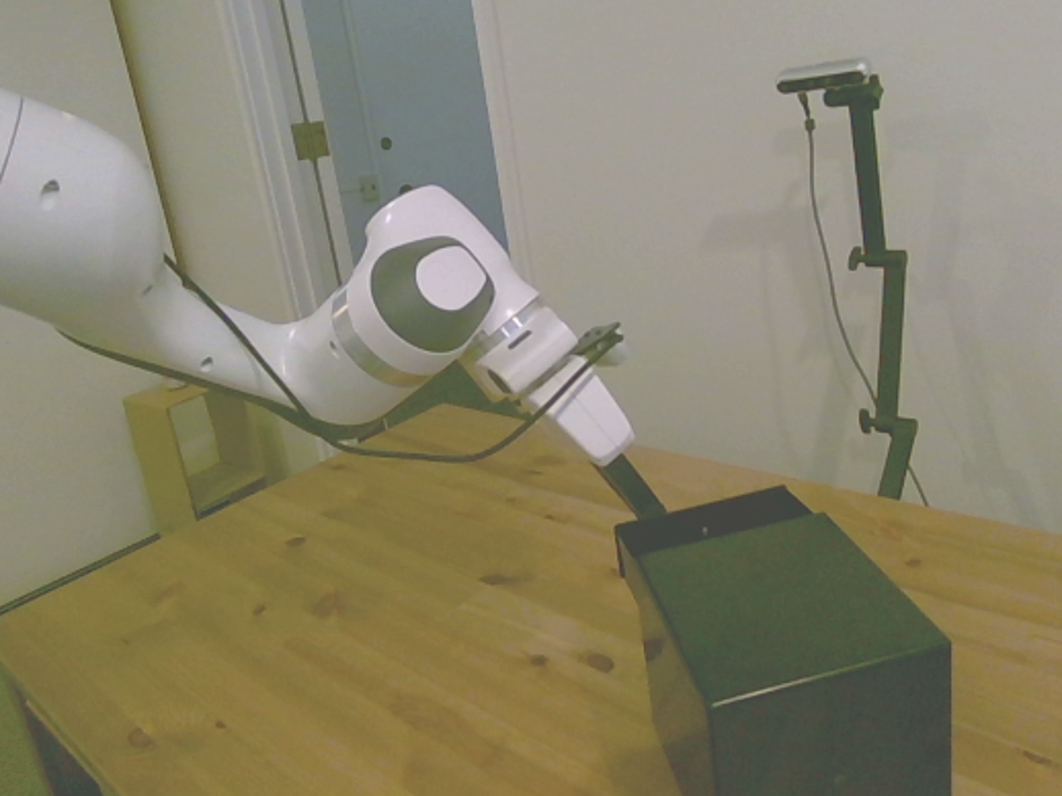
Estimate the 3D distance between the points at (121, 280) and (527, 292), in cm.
29.9
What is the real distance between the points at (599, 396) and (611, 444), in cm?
3.5
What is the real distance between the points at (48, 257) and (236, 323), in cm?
17.8
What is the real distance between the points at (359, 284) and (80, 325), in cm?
16.7
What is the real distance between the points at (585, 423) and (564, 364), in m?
0.05
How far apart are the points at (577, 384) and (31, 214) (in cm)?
34.5
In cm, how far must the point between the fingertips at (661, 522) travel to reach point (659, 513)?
1.3
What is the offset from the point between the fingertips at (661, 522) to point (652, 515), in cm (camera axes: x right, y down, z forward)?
-0.8, -0.8, -1.0
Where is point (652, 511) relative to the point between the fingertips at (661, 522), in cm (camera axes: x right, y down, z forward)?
-0.8, -1.1, -1.1
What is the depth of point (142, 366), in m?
0.53
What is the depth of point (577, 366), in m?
0.59
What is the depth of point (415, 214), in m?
0.62
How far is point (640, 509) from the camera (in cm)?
67.5
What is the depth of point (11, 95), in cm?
41.0
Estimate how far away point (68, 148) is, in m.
0.41
